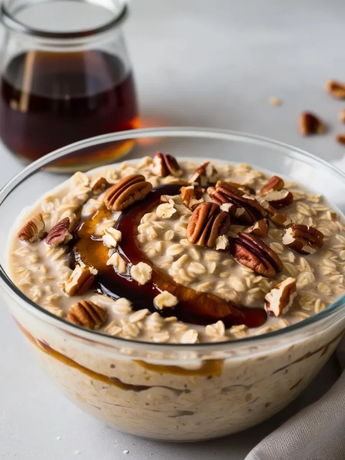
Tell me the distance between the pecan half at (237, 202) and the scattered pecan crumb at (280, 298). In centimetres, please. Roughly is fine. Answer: That's roughly 6cm.
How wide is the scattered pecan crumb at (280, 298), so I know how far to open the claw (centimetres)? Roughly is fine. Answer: About 1cm across.
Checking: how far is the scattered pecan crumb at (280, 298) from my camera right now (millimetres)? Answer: Approximately 434mm.
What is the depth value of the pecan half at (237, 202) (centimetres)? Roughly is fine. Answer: I'd estimate 48cm.
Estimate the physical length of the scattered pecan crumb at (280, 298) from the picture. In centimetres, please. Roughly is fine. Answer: I'd guess 2cm.
